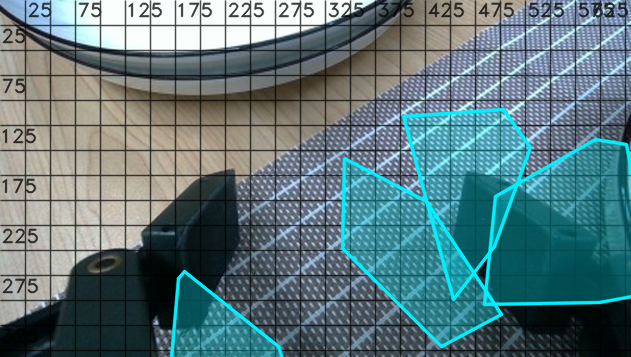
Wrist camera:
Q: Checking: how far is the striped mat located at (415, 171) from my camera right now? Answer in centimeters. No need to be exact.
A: Approx. 12 cm.
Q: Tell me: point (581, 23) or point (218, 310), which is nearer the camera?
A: Point (218, 310).
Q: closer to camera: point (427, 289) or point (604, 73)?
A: Point (427, 289).
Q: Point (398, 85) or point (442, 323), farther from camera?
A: Point (398, 85).
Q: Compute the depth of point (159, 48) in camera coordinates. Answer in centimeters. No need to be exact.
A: Approx. 9 cm.
